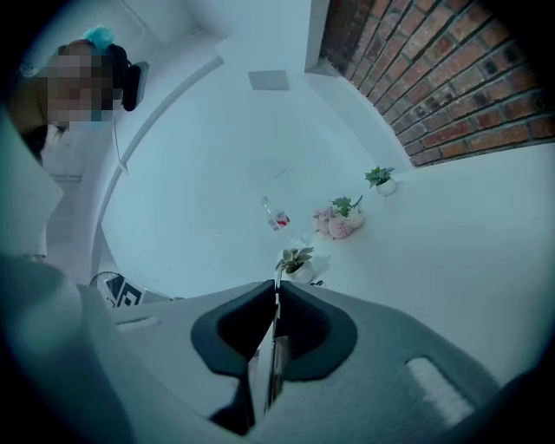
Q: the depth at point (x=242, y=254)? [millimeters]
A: 727mm
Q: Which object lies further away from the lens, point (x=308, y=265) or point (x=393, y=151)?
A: Point (x=393, y=151)
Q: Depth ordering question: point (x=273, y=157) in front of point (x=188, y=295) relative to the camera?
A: Yes
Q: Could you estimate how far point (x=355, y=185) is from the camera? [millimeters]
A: 630mm
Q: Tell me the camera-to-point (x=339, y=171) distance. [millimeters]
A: 635mm
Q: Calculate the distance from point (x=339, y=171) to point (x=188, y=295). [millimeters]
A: 1309mm
